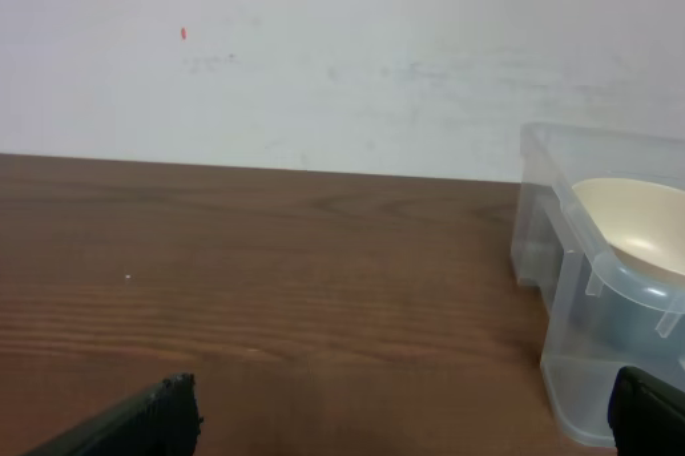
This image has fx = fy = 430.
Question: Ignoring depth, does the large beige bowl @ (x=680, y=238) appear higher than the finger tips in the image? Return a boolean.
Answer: true

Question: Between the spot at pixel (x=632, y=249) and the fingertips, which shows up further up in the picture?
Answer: the spot at pixel (x=632, y=249)

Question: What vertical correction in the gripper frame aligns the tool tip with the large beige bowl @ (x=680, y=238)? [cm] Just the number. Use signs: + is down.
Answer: 10.2

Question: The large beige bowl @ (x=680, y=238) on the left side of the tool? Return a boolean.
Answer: false

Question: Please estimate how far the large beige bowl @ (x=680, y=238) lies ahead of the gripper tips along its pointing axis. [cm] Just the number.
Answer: 28.7

